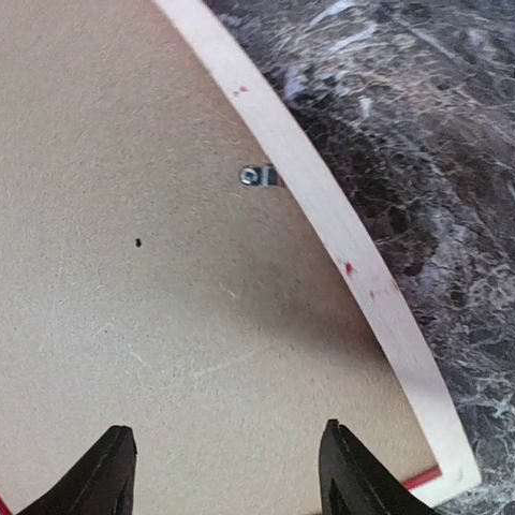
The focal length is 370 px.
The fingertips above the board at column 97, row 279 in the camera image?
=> No.
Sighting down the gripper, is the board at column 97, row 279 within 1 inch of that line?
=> no
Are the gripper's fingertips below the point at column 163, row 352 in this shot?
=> Yes.
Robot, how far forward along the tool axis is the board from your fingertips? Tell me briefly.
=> 3.4 inches forward.
